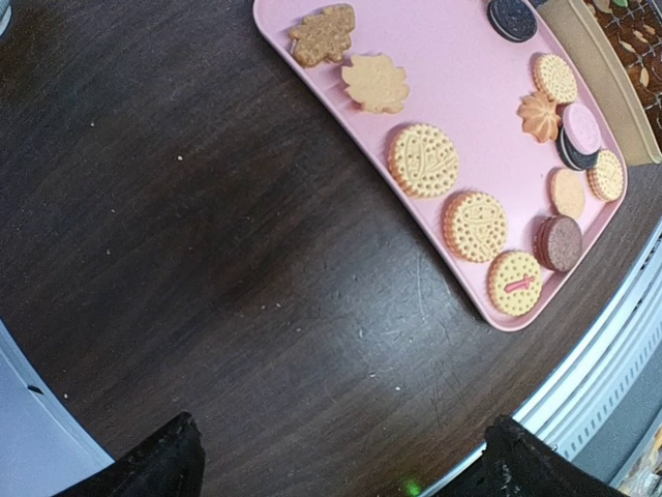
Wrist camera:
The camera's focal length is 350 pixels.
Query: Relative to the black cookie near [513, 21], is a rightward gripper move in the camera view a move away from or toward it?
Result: toward
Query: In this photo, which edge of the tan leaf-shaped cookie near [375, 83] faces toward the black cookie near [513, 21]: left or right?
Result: right
